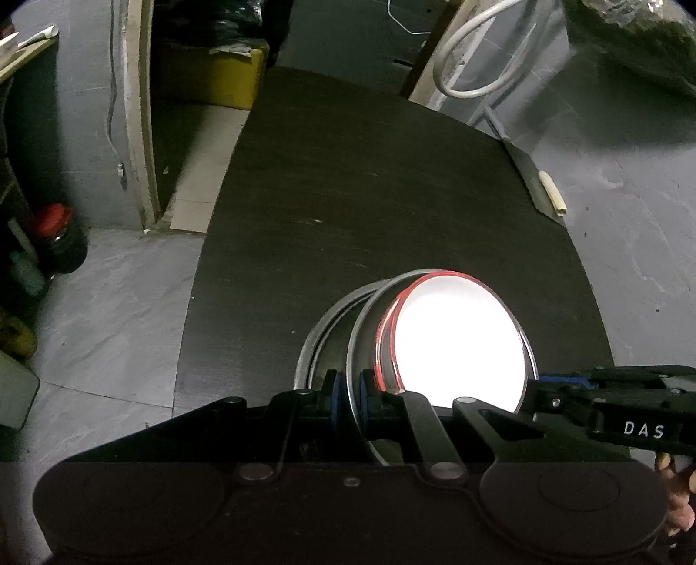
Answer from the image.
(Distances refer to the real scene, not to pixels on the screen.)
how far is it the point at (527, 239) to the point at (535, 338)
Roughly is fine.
Roughly 14cm
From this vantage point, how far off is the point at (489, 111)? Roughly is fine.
Roughly 52cm
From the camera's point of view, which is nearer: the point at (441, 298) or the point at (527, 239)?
The point at (441, 298)
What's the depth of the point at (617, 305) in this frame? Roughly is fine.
Roughly 34cm
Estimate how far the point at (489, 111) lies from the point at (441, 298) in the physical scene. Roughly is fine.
Roughly 56cm
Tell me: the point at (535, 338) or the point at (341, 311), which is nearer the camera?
The point at (341, 311)
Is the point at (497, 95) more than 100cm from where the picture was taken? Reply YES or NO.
NO
